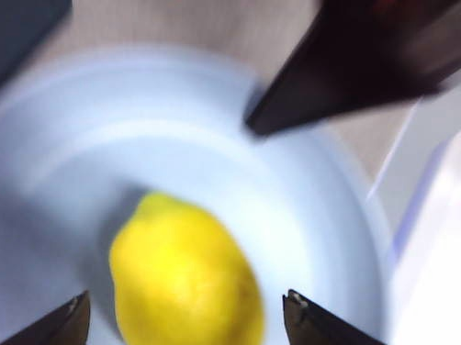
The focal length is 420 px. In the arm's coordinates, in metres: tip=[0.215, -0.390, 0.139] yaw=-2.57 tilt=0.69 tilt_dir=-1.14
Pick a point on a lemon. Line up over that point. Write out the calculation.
Lemon: at (188, 306)
Where the gripper would land: (180, 314)
Offset right in the image ≈ 0.003 m
Offset up in the image ≈ 0.003 m
Image right, in the arm's axes = (cos(yaw), sin(yaw)) = (cos(-2.57), sin(-2.57)) = (-0.841, -0.541)
Image up, in the arm's axes = (-sin(yaw), cos(yaw)) = (0.541, -0.841)
Move = offset right × image right + offset up × image up = 0.003 × (-0.841, -0.541) + 0.003 × (0.541, -0.841) = (-0.001, -0.004) m
New position = tip + move = (0.215, -0.390) + (-0.001, -0.004) = (0.214, -0.394) m
Distance to move = √((-0.001)² + (-0.004)²) = 0.004 m
Already lined up (within 0.02 m)? 0.004 < 0.02, so yes
